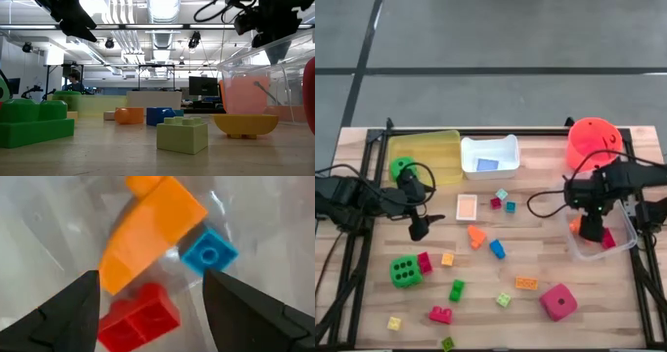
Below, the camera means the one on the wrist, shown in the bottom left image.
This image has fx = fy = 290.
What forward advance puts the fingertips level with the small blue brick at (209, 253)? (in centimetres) about 10.8 centimetres
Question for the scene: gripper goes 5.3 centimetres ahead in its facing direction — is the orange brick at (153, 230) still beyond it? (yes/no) yes
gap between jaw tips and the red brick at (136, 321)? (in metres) about 0.132 metres
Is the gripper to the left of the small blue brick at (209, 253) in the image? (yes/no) yes
